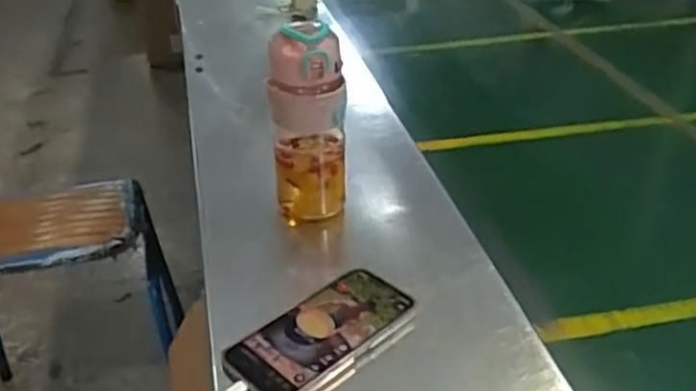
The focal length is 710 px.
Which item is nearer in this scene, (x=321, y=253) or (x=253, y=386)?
(x=253, y=386)

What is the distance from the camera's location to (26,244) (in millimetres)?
1107

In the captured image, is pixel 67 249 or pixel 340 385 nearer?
pixel 340 385

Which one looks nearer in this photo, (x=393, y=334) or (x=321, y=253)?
(x=393, y=334)

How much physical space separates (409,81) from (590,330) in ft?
1.983

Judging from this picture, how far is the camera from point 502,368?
55.9 centimetres

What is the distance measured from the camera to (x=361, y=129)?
91.2cm

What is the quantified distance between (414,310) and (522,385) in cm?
10.9

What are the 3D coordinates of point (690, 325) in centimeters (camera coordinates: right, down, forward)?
(30.1, 11.5, 63.1)

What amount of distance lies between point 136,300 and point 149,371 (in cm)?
33.9

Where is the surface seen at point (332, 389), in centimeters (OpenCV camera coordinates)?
(-1.2, 15.1, 54.6)

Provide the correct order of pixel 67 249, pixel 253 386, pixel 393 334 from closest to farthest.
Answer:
pixel 253 386 → pixel 393 334 → pixel 67 249

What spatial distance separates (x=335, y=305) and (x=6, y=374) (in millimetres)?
1126

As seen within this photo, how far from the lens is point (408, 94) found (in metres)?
1.156

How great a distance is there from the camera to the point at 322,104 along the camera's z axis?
665 mm

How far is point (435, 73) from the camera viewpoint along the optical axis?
1.155 metres

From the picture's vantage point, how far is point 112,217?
1094mm

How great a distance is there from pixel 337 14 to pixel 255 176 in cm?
55.9

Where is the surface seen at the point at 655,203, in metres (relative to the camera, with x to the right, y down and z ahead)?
(0.728, 0.019, 1.713)

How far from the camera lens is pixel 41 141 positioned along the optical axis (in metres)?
2.216

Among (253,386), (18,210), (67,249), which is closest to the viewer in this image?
(253,386)

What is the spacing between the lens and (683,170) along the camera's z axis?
1649 millimetres

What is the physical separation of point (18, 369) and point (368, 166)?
990 mm
